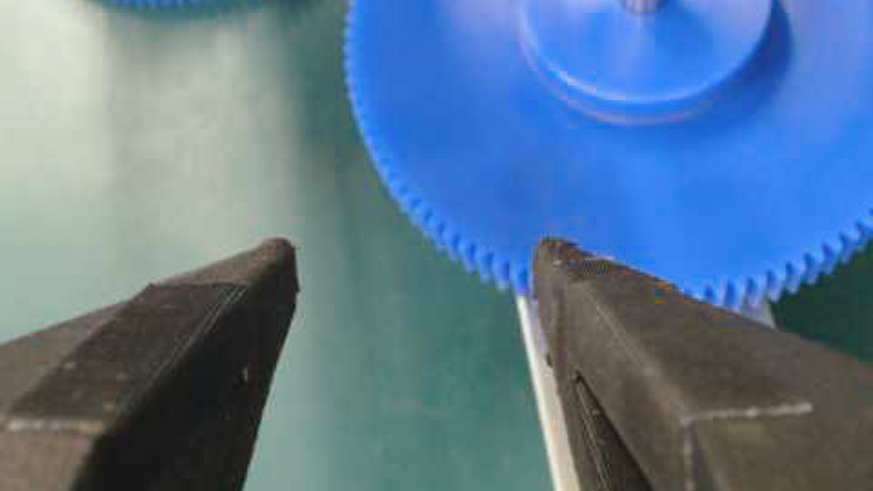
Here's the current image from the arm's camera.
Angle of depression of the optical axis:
65 degrees
